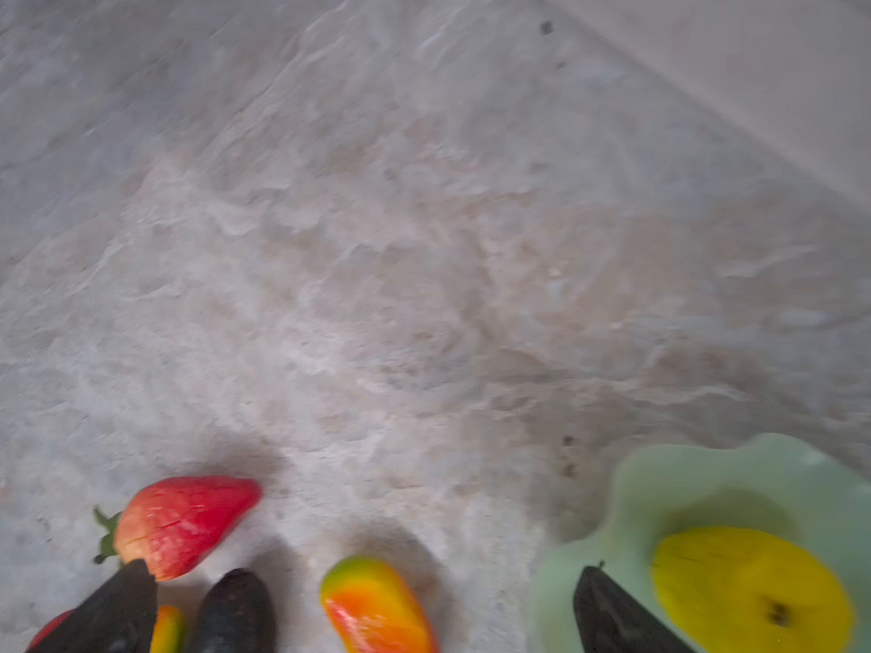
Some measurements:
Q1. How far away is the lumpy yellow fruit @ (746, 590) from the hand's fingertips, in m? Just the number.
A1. 0.20

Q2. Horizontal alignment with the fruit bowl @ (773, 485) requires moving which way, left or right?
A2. right

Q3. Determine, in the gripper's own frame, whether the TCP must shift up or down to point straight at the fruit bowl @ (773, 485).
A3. down

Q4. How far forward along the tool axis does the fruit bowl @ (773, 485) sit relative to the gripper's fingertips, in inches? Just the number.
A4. 4

